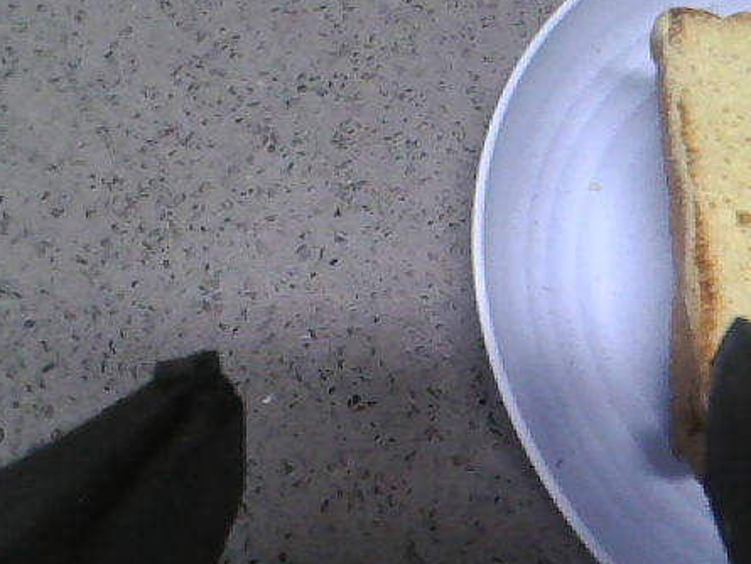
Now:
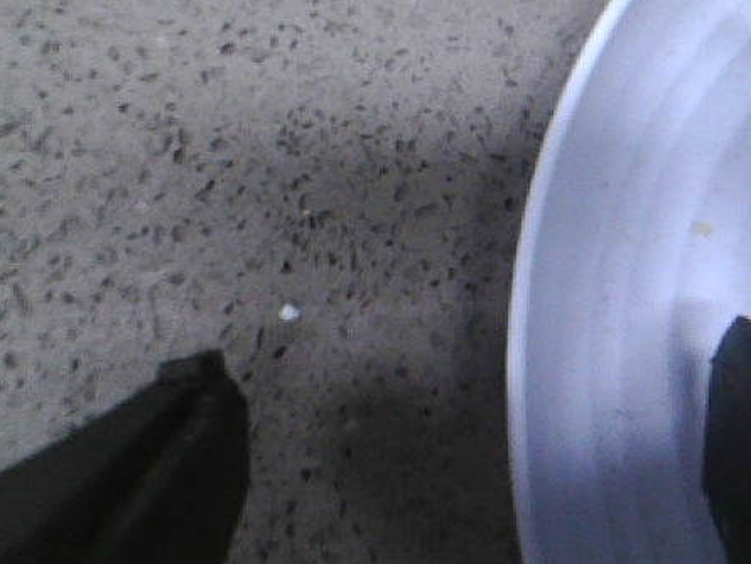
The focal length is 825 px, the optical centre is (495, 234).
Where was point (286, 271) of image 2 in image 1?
[338, 213]
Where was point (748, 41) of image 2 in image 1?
[620, 79]
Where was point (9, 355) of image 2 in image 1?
[168, 258]
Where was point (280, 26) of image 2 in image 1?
[336, 75]
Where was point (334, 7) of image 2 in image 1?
[369, 65]
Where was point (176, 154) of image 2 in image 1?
[272, 146]
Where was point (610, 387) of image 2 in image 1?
[537, 270]
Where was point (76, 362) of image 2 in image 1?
[209, 263]
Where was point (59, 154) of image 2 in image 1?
[201, 146]
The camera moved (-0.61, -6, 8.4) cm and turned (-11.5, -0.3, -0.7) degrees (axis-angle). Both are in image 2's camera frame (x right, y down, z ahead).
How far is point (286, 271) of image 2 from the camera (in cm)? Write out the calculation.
In image 1: (338, 213)
Lens distortion: small
With the camera's turn undone = (338, 213) rotated by (11.5, 0.3, 0.7) degrees = (340, 42)
Parallax in y = 42 − 271 = -229 px
Pixels from centre = 42 − 234 = -192 px
Depth = (focal length × move down − pixels from centre × move ahead) / parallax = (825 × (-6) − (-192) × 8.4) / (-229) = (-4950 − (-1612.8)) / (-229) = -3337.2 / (-229) = 14.6 cm
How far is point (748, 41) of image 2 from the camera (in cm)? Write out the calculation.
In image 1: (620, 79)
Lens distortion: small
With the camera's turn undone = (620, 79) rotated by (11.5, 0.3, 0.7) degrees = (635, -100)
Parallax in y = -100 − 41 = -141 px
Pixels from centre = -100 − 234 = -334 px
Depth = (focal length × move down − pixels from centre × move ahead) / parallax = (825 × (-6) − (-334) × 8.4) / (-141) = (-4950 − (-2805.6)) / (-141) = -2144.4 / (-141) = 15.2 cm
